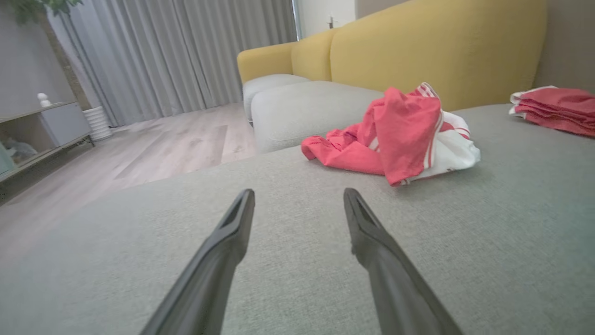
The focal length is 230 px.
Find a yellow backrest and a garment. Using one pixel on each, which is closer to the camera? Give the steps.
Yellow backrest: pixel (461, 44), depth: about 61.9 cm
Garment: pixel (407, 144), depth: about 24.6 cm
Compare the depths: 24.6 < 61.9
Answer: garment
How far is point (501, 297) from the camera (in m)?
0.155
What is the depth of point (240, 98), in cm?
344.4
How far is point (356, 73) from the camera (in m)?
1.232
